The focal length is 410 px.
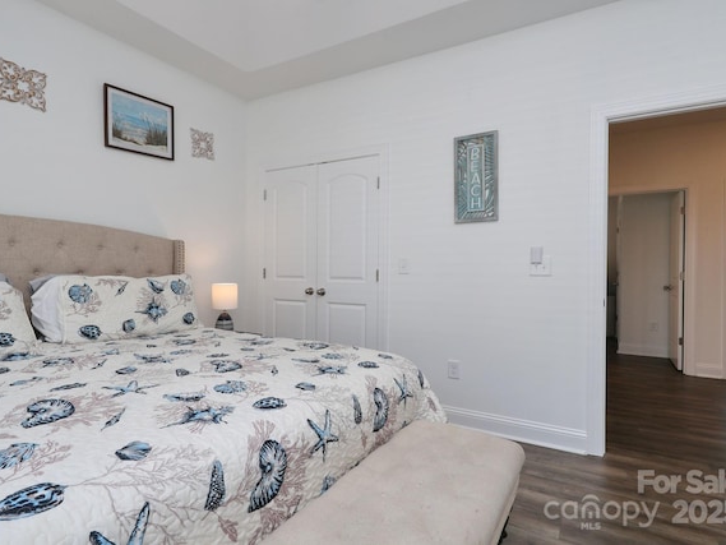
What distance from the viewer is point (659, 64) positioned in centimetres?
229

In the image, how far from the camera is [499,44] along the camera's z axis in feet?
8.89

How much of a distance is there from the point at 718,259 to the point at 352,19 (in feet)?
13.8

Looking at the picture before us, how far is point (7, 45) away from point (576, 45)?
3.29m

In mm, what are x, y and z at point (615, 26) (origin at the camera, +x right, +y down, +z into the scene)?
(1464, -1429, 2383)

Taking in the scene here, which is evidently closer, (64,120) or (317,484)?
(317,484)

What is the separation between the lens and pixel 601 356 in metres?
2.42

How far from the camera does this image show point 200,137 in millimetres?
3413

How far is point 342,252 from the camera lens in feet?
11.0

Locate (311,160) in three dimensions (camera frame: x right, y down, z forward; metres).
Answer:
(-0.44, -0.96, 3.48)

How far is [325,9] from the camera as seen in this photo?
282 cm

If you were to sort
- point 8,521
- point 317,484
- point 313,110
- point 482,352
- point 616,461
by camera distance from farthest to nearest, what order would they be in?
point 313,110, point 482,352, point 616,461, point 317,484, point 8,521

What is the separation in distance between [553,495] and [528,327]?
0.98 meters

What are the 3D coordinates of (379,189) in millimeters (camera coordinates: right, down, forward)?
(126, -639, 3153)

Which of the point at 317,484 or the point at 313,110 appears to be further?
the point at 313,110

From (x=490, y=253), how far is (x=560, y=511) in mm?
1505

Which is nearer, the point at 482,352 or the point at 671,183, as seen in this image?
the point at 482,352

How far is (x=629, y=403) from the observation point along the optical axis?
333cm

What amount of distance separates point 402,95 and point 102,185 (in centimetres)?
220

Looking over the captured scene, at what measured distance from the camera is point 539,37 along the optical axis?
2.59m

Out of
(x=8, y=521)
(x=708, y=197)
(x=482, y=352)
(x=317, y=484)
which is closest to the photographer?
(x=8, y=521)

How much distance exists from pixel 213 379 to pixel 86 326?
44.3 inches

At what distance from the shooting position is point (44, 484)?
75cm
